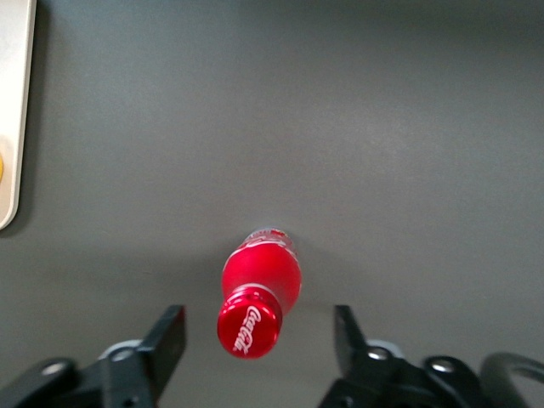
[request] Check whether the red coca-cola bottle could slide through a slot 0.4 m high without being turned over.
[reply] Yes.
